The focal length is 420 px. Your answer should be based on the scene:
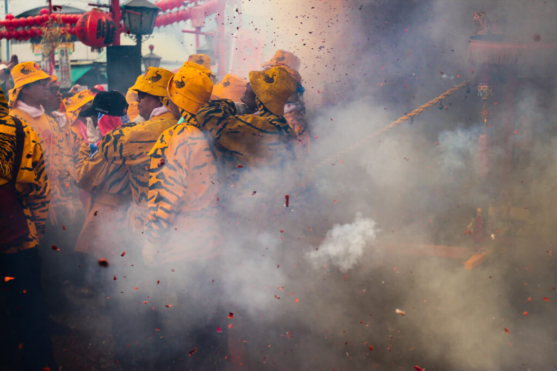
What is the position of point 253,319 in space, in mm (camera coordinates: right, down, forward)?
(-181, 985, 3072)

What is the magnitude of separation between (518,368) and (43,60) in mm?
16186

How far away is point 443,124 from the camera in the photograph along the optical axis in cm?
482

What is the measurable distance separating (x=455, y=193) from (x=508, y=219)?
61 centimetres

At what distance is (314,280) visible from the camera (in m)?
3.83

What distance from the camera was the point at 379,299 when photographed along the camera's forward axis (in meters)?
3.96

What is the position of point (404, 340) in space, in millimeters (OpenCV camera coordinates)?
(1038, 1278, 3455)

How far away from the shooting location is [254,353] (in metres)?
3.13

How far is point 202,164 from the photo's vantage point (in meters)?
2.43

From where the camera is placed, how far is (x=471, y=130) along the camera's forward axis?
473 cm

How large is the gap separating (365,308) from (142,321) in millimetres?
1999

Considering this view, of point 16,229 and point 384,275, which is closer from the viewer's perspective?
point 16,229

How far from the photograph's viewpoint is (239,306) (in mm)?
2975

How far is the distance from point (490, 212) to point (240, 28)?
3974 millimetres

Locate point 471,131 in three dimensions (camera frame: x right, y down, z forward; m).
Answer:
(2.18, -0.61, 4.73)

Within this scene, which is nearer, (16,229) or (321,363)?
(16,229)

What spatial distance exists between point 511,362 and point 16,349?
11.2 ft

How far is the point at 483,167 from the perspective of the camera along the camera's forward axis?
4496mm

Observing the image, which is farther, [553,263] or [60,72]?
[60,72]

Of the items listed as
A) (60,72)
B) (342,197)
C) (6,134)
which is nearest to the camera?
(6,134)

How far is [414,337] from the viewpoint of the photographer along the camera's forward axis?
3.48 m

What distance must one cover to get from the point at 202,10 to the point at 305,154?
405 inches

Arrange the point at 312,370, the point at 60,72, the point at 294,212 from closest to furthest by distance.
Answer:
the point at 312,370, the point at 294,212, the point at 60,72
